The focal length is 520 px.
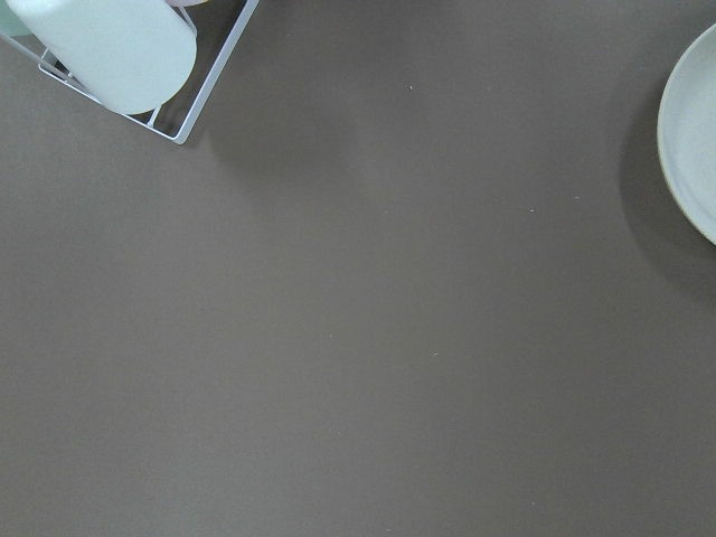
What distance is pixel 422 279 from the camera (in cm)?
40.3

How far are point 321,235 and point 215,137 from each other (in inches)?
4.61

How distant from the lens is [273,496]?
40.5 centimetres

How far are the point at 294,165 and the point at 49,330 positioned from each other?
9.42 inches

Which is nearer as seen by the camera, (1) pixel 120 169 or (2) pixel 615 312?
(2) pixel 615 312

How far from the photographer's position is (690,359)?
389mm

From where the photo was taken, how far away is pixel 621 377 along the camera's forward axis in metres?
0.392

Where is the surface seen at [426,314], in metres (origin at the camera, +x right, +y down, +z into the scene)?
(0.053, 0.034, 0.402)

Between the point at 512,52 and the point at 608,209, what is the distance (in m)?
0.142

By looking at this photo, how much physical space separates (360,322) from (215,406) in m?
0.132

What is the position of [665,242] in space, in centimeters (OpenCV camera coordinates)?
(23.2, -2.2, 39.3)

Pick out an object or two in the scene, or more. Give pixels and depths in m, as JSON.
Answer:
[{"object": "plate", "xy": [694, 134], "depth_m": 0.391}]

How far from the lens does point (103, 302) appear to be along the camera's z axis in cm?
41.8

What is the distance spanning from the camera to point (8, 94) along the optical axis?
1.411 feet

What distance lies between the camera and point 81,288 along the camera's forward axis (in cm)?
42.0

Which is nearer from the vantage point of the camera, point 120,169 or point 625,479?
point 625,479

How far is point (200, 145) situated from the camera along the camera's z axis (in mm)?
418
